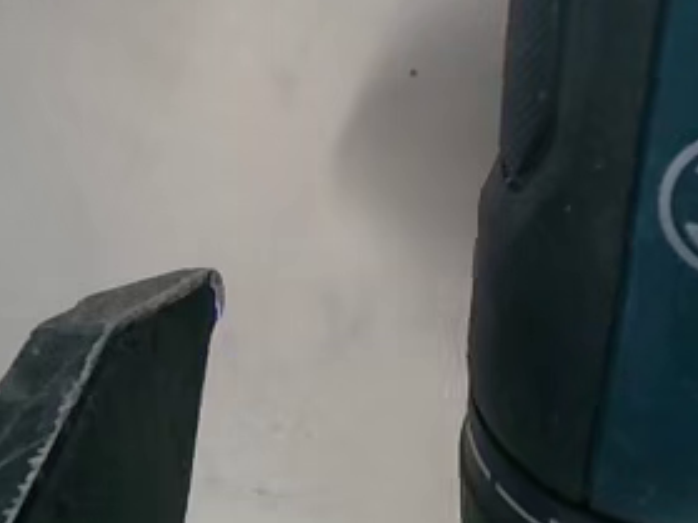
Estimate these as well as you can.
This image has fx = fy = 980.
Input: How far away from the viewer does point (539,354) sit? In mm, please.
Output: 77 mm
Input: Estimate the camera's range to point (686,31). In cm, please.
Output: 5.9 cm
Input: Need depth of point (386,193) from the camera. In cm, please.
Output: 10.7 cm
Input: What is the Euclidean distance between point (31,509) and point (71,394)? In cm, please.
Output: 0.9 cm
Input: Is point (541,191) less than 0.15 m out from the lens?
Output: yes
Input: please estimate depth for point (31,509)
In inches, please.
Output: 2.6 in
